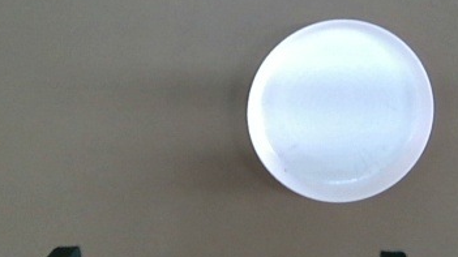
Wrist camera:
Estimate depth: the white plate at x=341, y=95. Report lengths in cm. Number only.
51.6
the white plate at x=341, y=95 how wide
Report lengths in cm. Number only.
18.5
